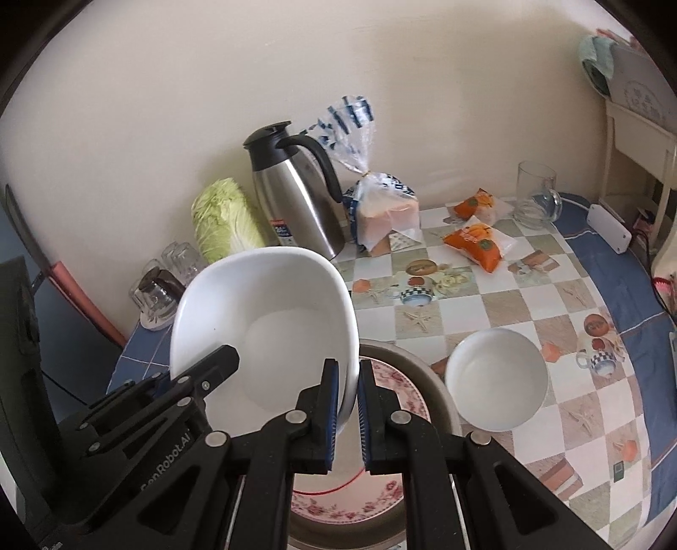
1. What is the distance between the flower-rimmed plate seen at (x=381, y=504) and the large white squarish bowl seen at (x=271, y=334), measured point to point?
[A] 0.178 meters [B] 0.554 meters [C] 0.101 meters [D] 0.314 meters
A
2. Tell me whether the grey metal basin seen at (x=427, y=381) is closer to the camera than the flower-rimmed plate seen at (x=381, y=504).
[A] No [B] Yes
A
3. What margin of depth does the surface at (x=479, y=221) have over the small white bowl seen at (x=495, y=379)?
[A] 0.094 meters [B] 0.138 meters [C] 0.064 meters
B
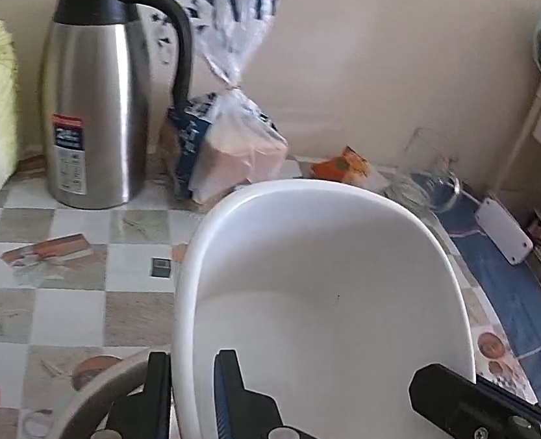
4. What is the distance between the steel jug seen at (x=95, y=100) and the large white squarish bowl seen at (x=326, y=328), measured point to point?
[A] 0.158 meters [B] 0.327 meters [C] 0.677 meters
B
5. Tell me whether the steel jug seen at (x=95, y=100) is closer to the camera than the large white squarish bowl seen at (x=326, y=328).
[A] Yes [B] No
B
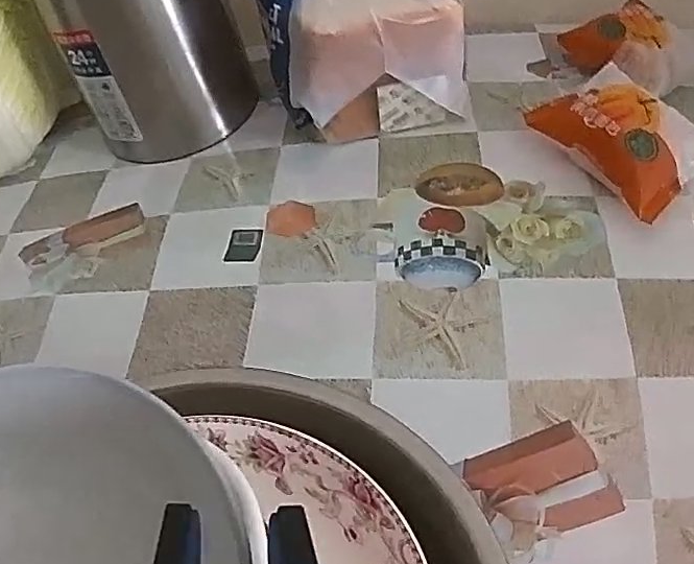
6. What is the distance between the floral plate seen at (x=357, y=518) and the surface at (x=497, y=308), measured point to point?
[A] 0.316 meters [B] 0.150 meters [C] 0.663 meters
B
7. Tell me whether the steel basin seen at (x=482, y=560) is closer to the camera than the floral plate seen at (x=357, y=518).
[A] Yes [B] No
A
